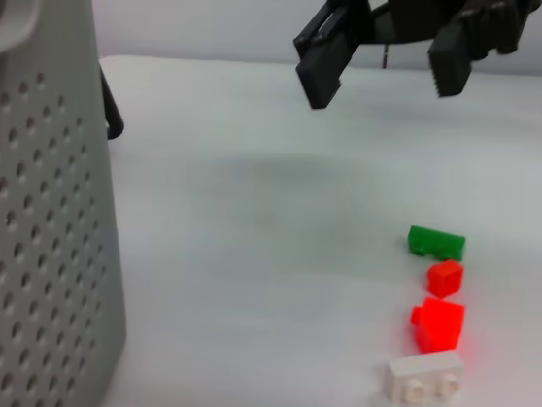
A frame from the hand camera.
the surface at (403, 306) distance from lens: 31.1cm.
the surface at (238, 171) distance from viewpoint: 46.2cm.
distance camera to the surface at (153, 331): 29.0cm.
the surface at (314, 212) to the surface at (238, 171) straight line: 8.6cm.
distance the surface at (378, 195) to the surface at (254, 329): 17.3cm.
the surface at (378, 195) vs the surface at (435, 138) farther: The surface at (435, 138).
